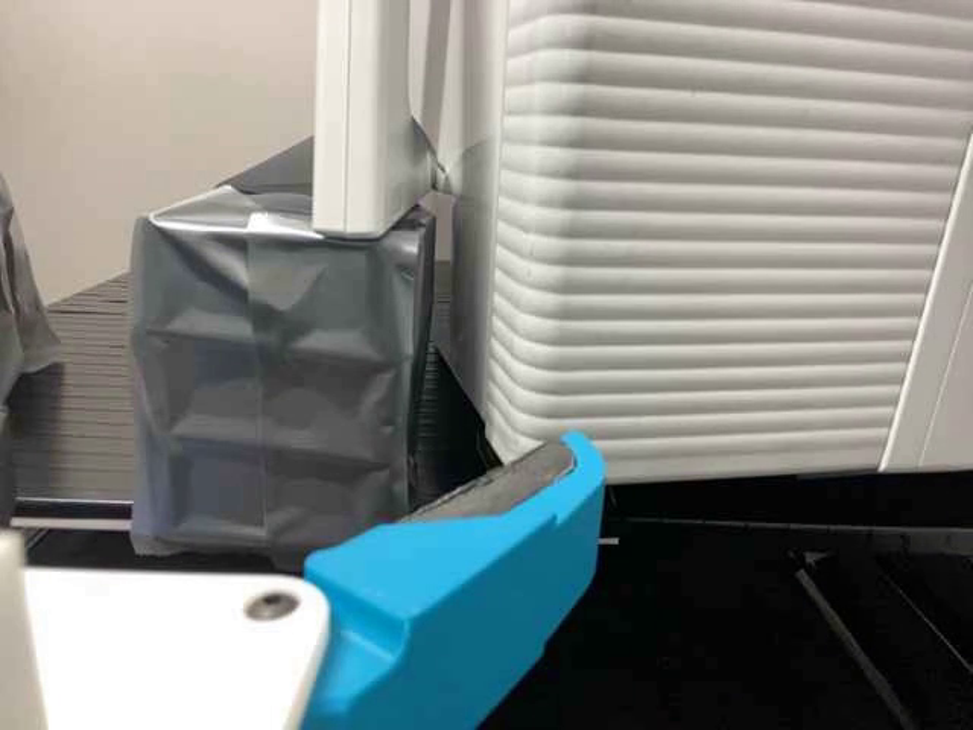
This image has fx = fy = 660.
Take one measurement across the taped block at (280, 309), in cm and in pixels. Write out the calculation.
Physical size: about 14.6 cm
Endpoints: (271, 552), (286, 152)
Size in pixels = sqrt((286 - 271)^2 + (552 - 152)^2) = 400 px
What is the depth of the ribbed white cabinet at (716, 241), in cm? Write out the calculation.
Physical size: about 12.6 cm
Endpoints: (496, 241), (940, 241)
Size in pixels = 940 - 496 = 444 px
Distance from the camera = focal length * physical size / size in pixels = 660 * 12.6 / 444 = 18.7 cm
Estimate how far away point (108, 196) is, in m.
0.721
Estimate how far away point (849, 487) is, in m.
0.290
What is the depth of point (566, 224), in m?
0.177
